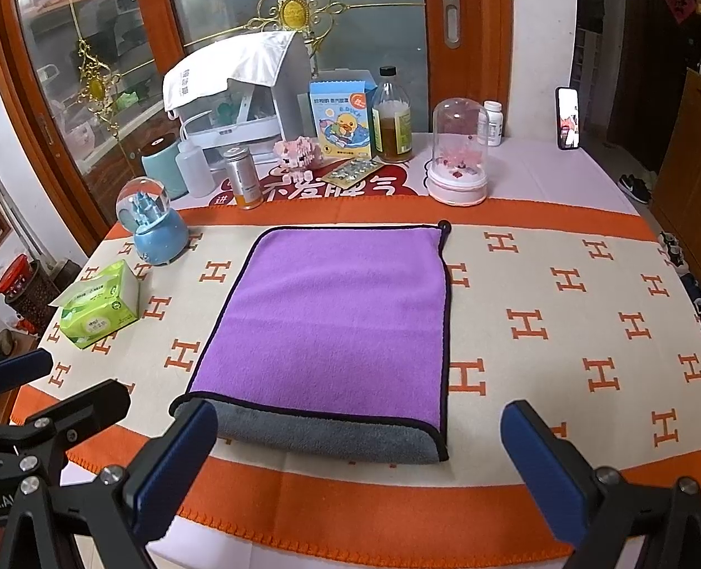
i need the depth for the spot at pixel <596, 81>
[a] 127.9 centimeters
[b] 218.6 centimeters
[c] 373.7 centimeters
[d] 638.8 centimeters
[b]
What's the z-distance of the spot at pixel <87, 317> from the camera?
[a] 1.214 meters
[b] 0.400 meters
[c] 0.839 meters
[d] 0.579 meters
[b]
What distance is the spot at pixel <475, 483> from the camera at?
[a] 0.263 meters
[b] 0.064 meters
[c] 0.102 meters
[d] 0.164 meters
[a]
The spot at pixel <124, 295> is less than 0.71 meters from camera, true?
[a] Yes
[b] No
[a]
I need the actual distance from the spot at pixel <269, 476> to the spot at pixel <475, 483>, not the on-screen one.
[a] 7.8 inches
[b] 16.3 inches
[a]
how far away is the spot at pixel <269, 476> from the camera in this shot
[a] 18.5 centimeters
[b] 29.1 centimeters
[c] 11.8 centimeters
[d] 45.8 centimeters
[b]
